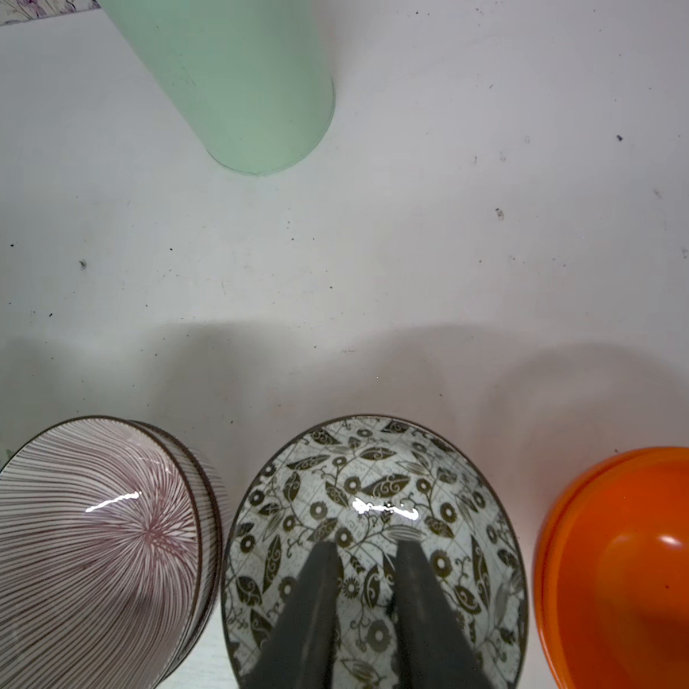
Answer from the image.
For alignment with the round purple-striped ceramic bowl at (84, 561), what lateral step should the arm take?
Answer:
0.141 metres left
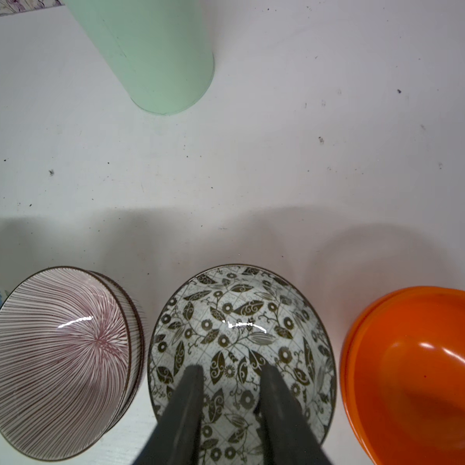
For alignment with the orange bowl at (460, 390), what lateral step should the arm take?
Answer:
0.159 metres right
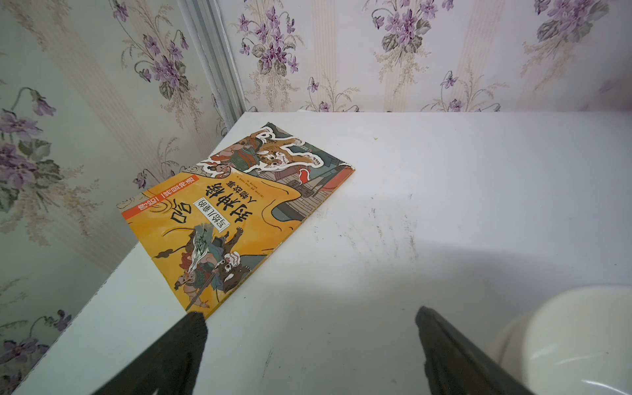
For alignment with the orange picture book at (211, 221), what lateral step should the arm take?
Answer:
0.110 metres left
